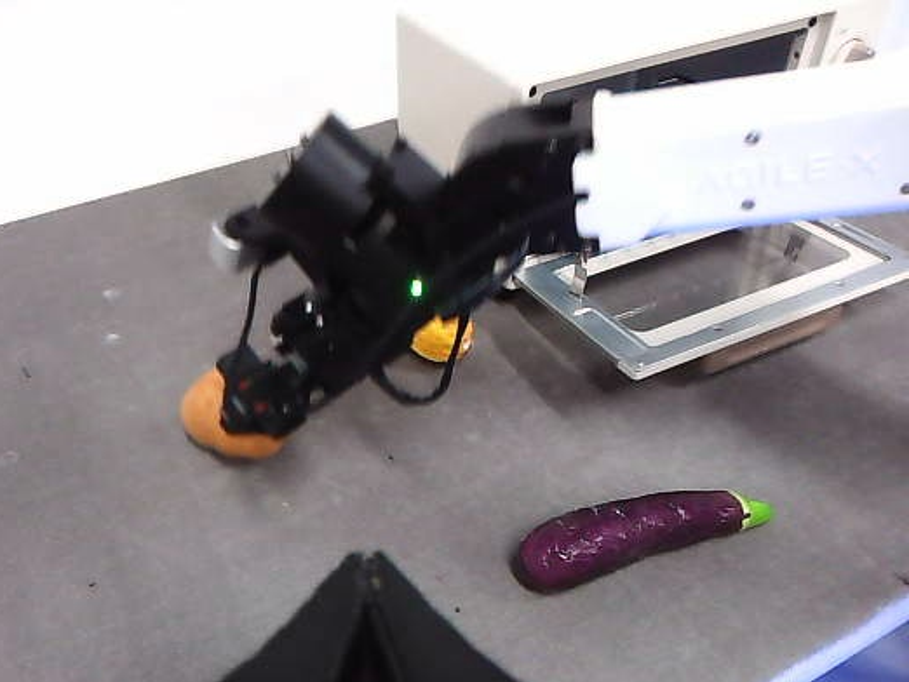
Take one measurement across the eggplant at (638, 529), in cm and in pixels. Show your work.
Physical span ≈ 3.5 cm
Endpoints: (629, 499), (647, 555)
Span in the image = √((647 - 629)² + (555 - 499)²) = 59 px
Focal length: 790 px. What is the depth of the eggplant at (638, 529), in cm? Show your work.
Depth = focal length × physical span / span in the image = 790 × 3.5 / 59 = 46.9 cm
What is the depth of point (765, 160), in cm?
32.2
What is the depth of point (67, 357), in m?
0.676
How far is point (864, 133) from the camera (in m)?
0.306
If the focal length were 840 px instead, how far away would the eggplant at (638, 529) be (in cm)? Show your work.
Depth = focal length × physical span / span in the image = 840 × 3.5 / 59 = 49.8 cm
